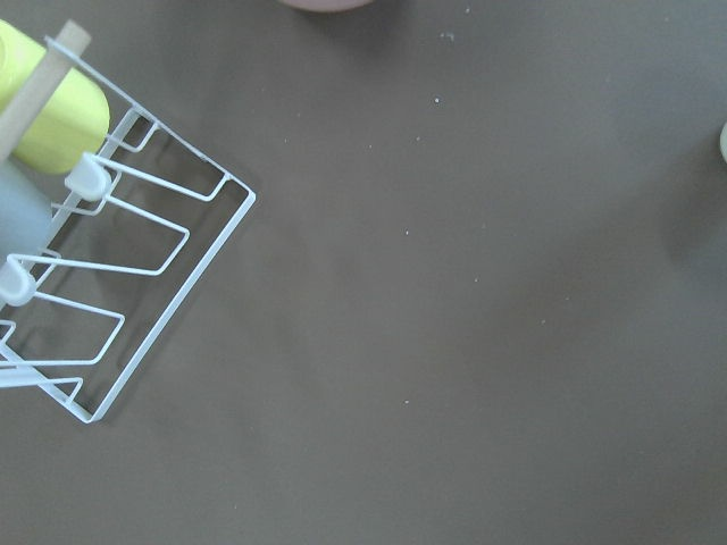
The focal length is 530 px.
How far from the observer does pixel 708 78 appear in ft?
1.355

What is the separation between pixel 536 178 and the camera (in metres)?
0.418

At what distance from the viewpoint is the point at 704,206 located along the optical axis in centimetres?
40.4

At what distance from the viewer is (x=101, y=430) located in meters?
0.431

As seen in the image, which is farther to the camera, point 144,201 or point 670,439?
point 144,201

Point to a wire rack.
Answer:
[102, 285]

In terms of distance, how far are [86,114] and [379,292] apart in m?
0.241

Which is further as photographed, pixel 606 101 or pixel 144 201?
pixel 144 201

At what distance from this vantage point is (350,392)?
415mm

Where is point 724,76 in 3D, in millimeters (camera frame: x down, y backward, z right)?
(-156, -412, 283)

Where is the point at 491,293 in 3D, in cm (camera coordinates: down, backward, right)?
(1.4, -41.2, 9.9)

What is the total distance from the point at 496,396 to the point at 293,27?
0.347m

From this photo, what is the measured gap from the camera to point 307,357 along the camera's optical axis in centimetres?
42.1

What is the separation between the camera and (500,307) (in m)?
0.410

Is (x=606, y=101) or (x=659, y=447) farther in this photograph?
(x=606, y=101)

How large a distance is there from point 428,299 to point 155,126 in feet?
0.890

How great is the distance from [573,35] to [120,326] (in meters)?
0.439

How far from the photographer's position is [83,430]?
0.432 m
